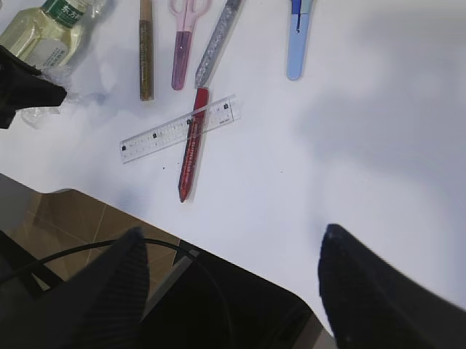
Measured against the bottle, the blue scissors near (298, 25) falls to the right in the image.
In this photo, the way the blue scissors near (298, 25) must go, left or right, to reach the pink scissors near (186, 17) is left.
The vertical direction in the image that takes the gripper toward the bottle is up.
